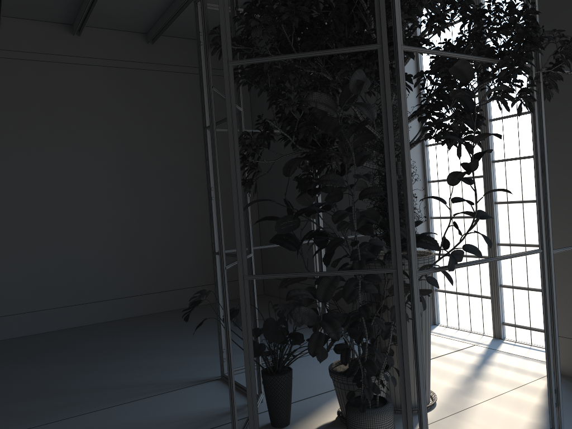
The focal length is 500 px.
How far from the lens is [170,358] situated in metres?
5.19

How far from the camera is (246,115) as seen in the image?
336 inches

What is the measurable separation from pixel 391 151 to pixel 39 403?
366 cm

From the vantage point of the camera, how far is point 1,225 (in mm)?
6606

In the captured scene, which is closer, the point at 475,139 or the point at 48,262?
the point at 475,139

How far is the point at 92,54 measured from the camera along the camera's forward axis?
7.25 meters

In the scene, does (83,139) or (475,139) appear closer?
(475,139)

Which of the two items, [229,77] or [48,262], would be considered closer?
[229,77]

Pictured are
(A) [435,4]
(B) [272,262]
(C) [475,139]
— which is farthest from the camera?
(B) [272,262]

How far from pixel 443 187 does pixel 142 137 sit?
454 cm

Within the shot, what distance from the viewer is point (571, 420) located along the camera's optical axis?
3.20m

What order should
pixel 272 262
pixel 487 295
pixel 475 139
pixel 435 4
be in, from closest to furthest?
pixel 475 139 → pixel 435 4 → pixel 487 295 → pixel 272 262

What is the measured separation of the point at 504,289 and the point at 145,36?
621 cm

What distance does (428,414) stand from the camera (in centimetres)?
344

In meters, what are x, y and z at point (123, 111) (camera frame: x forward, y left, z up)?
(7.46, 2.45, 1.55)

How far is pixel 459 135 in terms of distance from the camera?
2903 mm

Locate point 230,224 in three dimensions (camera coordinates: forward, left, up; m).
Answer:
(8.34, 0.94, -0.16)

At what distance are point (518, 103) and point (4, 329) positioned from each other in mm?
6773

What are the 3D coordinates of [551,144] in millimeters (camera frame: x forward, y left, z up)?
(3928, -2106, 556)

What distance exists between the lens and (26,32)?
6805 mm

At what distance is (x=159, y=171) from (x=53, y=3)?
2.65m

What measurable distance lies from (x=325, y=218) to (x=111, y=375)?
344 cm

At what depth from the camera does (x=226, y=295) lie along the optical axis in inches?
118
